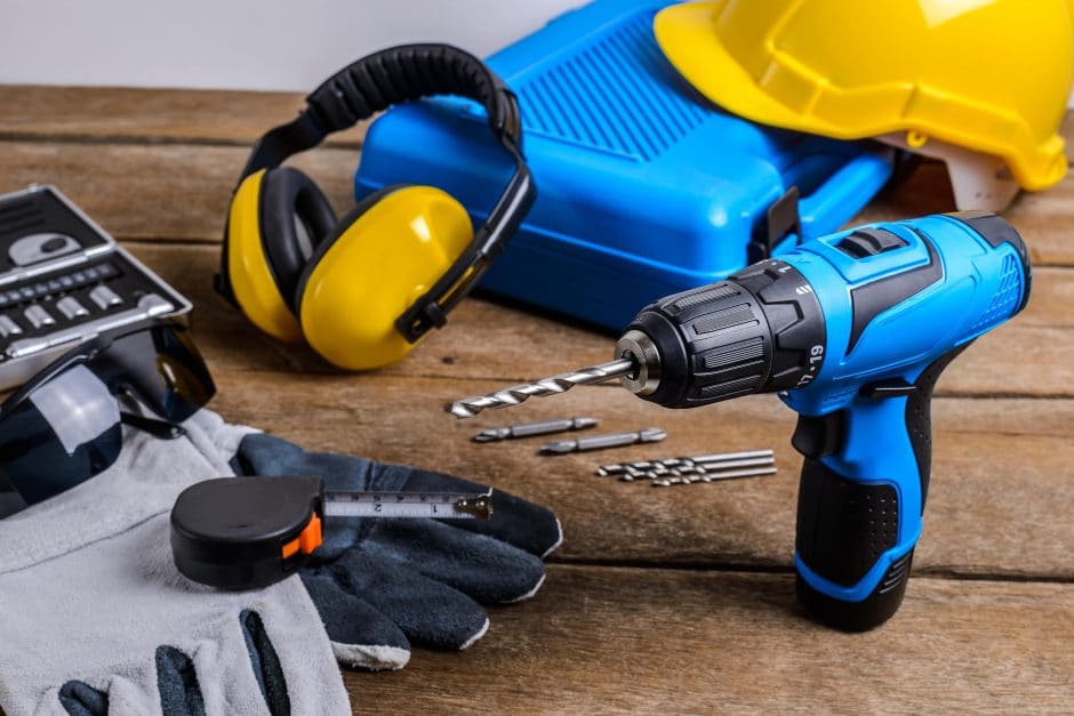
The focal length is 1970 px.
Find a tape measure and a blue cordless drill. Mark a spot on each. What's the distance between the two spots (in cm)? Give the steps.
Tape measure: at (283, 523), depth ~ 81.7 cm
Blue cordless drill: at (835, 380), depth ~ 76.7 cm
Difference in the image plane ~ 22.9 cm
Depth difference = 81.7 - 76.7 = 5.0 cm
Straight-line distance = sqrt(difference in the image plane**2 + depth difference**2) = sqrt(22.9**2 + 5.0**2) = 23.4 cm
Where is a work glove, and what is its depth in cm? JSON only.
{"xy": [408, 557], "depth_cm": 86.3}
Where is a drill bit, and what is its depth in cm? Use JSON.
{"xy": [544, 388], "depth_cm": 74.7}
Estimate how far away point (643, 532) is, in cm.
90.0
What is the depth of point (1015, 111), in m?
1.092
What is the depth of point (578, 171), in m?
1.033
